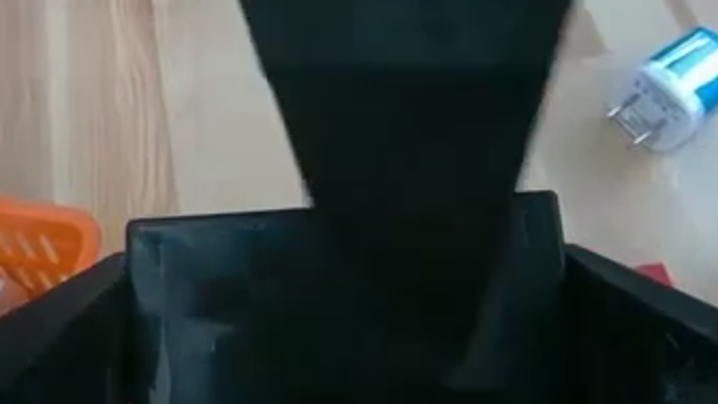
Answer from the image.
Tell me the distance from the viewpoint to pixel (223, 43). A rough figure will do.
~274 mm.
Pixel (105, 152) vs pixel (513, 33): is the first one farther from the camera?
Yes.
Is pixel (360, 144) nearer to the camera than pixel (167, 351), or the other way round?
Pixel (360, 144).
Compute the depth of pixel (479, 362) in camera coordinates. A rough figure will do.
~97 mm.
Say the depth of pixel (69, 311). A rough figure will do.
~79 mm.
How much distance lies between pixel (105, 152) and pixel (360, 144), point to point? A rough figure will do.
~202 mm.
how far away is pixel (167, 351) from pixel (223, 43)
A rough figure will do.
~202 mm.
